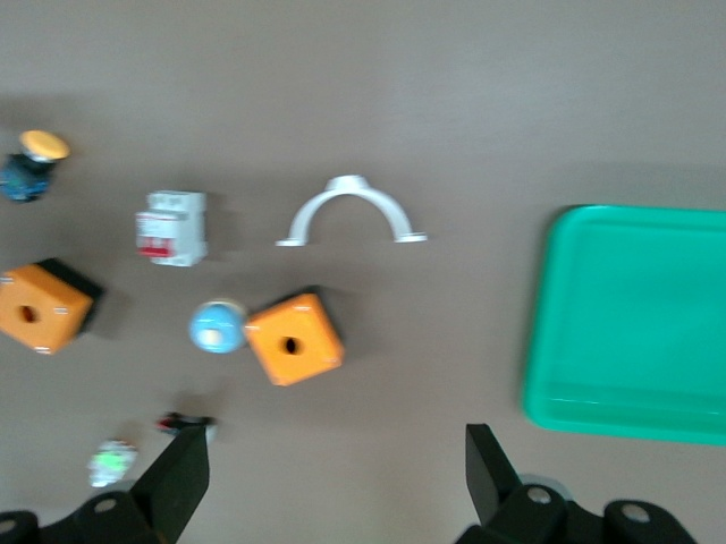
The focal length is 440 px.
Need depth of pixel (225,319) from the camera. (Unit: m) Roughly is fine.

0.49 m

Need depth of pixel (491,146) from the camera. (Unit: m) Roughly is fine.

0.45 m

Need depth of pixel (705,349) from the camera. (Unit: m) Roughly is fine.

0.49 m

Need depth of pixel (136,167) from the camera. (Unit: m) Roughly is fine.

0.48 m

